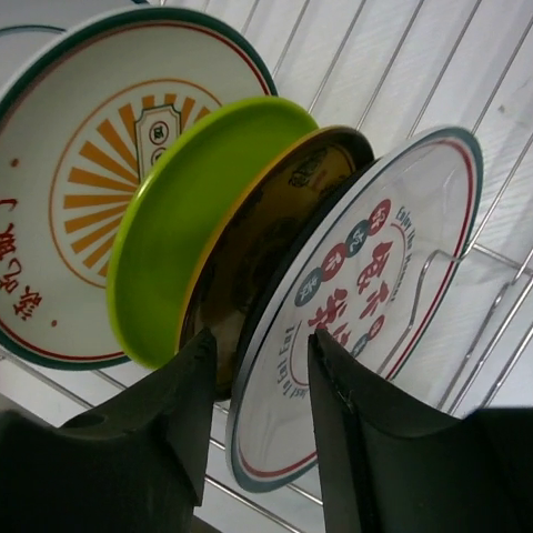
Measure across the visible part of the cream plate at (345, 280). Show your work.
True span ~ 15.7 cm
Edges: (237, 481), (458, 129)
Apparent span = sqrt((458 - 237)**2 + (481 - 129)**2) = 416 px
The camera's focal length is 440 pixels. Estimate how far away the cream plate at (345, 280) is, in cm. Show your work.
Distance = focal length * true span / apparent span = 440 * 15.7 / 416 = 16.6 cm
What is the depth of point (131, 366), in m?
0.323
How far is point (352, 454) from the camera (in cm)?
7.4
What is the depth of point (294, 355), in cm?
17.6
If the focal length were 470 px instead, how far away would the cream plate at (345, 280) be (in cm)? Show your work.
Distance = focal length * true span / apparent span = 470 * 15.7 / 416 = 17.7 cm
